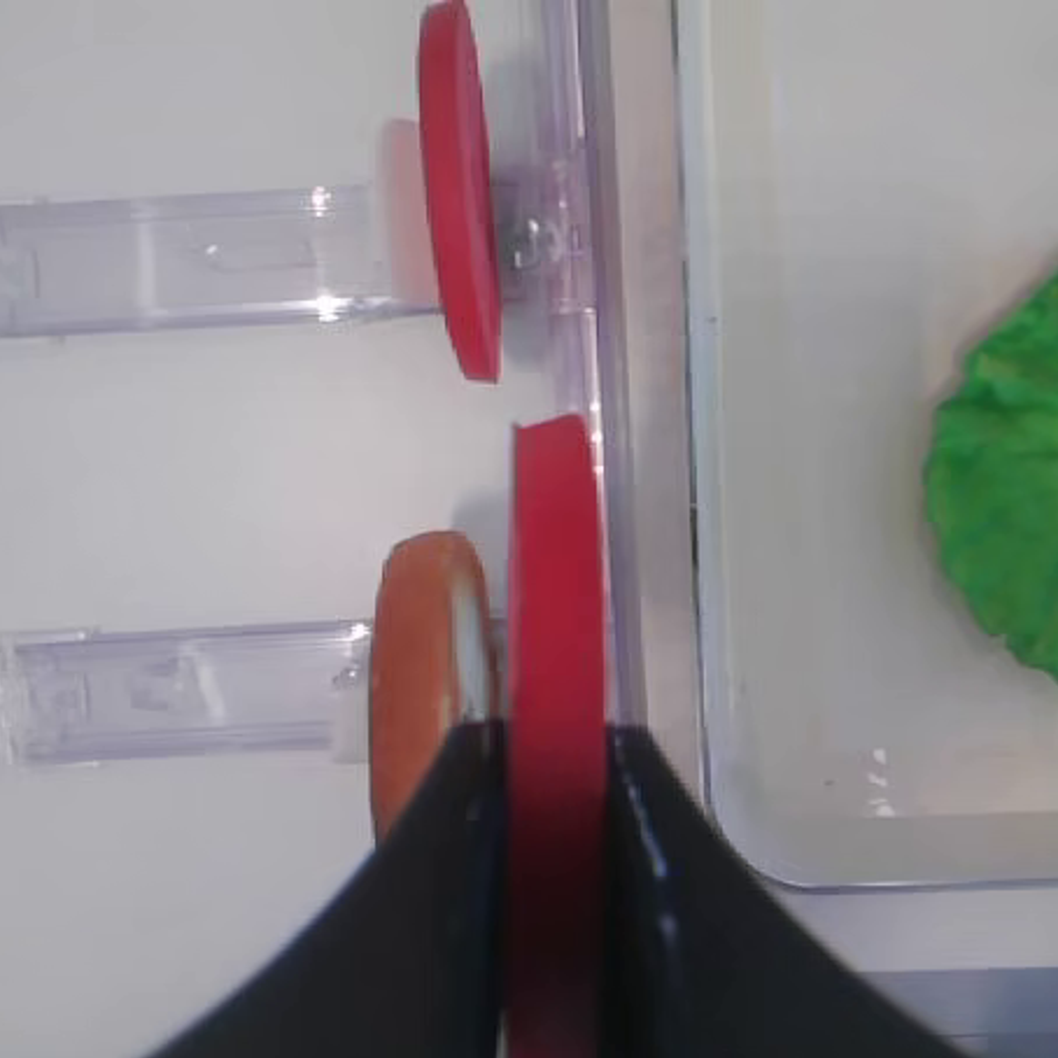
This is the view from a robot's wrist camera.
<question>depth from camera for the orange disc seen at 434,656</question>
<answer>Seen from the camera, the orange disc seen at 434,656 lies at a depth of 22.3 centimeters.</answer>
